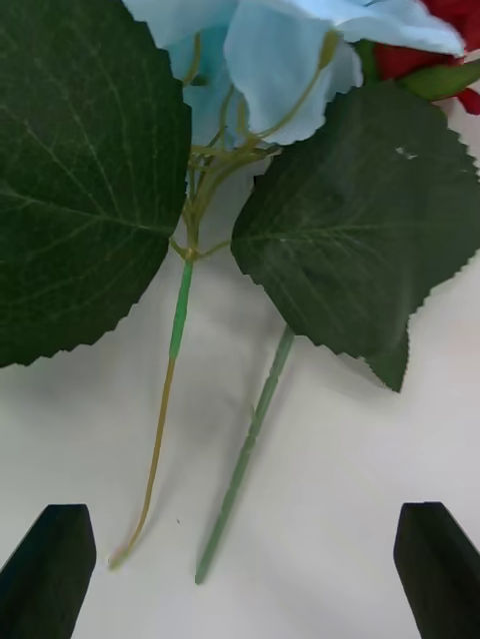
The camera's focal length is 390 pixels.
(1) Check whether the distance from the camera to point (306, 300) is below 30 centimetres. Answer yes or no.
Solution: yes
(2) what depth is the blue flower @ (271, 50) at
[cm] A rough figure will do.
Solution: 10 centimetres
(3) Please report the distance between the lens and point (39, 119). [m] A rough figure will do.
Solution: 0.08 metres
